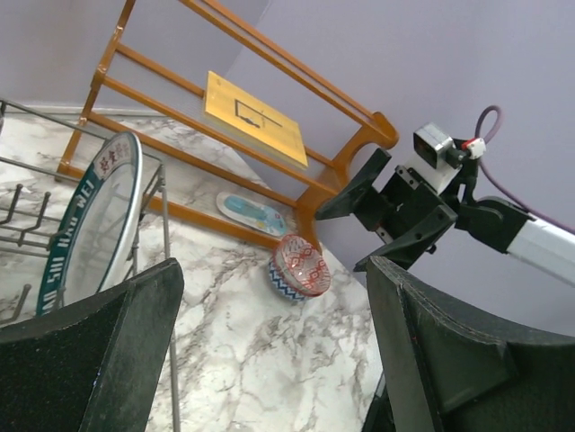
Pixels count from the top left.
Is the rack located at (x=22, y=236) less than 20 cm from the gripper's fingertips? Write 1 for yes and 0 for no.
0
